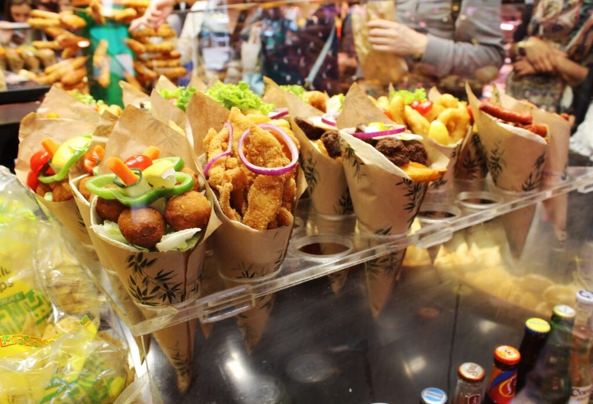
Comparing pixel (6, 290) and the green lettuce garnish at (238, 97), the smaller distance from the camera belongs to pixel (6, 290).
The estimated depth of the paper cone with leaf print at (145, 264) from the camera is 19.7 inches.
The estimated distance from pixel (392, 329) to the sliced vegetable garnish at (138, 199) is 15.2 inches.
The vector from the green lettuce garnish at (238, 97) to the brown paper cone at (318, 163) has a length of 4.9 inches.
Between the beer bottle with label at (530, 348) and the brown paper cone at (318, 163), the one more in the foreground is the brown paper cone.
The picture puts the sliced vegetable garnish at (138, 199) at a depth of 19.2 inches.
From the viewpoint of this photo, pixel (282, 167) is 20.8 inches away.
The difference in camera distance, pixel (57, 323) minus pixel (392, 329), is -6.5 inches.
